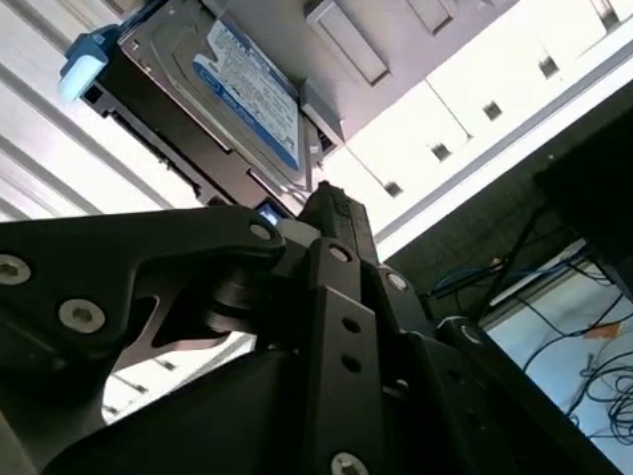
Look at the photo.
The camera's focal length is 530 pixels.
<question>How far from the camera would you say the spot at pixel (238, 161) is?</question>
<answer>17.7cm</answer>
<question>Work out how far the spot at pixel (221, 282) is from the spot at pixel (515, 192).</question>
<answer>127.1cm</answer>
<question>Find the disk and give the pixel.</question>
<answer>(238, 89)</answer>
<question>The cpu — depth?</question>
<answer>no cpu visible</answer>
